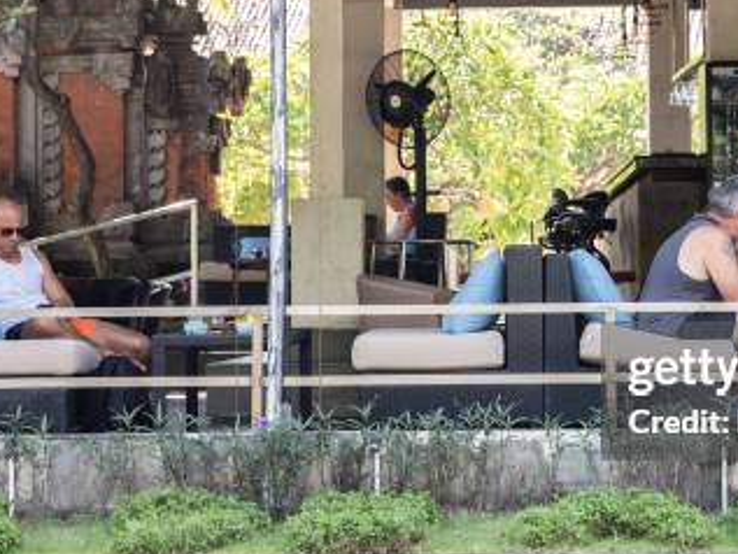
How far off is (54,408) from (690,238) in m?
2.59

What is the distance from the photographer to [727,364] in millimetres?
14139

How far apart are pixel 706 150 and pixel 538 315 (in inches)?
496

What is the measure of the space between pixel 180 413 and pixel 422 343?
100cm

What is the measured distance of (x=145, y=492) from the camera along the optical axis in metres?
13.6

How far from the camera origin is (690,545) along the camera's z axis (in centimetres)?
1255

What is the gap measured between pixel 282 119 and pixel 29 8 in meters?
10.3

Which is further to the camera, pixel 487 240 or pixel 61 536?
pixel 487 240

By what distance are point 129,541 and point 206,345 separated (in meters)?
2.78

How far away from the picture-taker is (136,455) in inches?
555

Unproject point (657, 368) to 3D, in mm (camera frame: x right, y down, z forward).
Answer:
(1103, 352, 14270)

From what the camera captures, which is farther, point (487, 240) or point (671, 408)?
point (487, 240)

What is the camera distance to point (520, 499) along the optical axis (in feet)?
45.7

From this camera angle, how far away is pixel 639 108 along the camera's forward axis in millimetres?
63322

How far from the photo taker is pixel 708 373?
46.4 feet

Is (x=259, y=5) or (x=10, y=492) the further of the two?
(x=259, y=5)

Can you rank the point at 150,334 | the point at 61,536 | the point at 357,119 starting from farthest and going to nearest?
the point at 357,119 > the point at 150,334 > the point at 61,536

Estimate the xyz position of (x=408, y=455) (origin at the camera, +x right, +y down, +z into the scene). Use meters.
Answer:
(0.15, 0.66, 13.88)

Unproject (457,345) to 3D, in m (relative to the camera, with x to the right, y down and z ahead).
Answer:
(0.35, 0.27, 14.77)

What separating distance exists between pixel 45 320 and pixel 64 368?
2.04 feet

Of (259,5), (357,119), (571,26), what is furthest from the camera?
(571,26)

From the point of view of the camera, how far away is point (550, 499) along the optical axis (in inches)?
549

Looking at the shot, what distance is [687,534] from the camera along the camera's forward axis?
12.5 m
